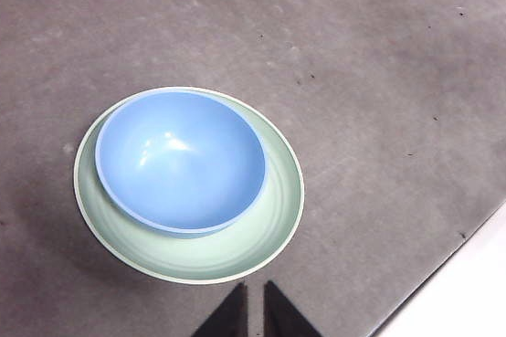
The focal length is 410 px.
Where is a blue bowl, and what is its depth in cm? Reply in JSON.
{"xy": [181, 160], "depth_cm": 39.7}
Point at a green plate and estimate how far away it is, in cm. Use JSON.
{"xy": [224, 256], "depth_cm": 35.7}
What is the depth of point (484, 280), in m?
0.43
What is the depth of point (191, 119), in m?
0.39
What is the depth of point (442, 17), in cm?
64.8
